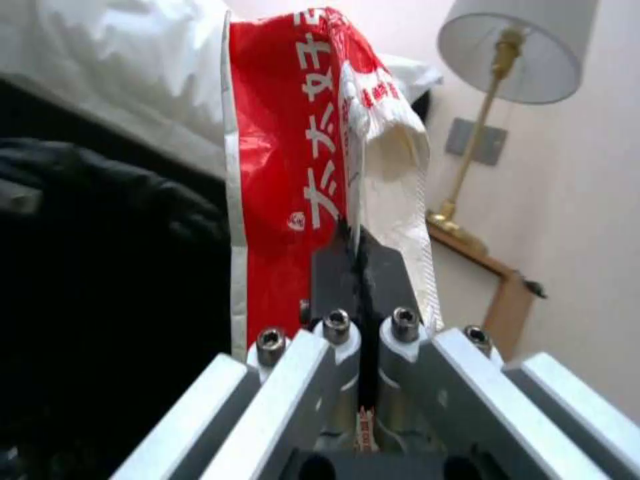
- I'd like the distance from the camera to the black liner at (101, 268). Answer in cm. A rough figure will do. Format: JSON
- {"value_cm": 20}
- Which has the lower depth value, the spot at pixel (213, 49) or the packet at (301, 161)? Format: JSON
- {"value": "packet at (301, 161)"}
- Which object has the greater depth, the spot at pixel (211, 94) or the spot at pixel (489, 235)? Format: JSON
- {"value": "spot at pixel (489, 235)"}
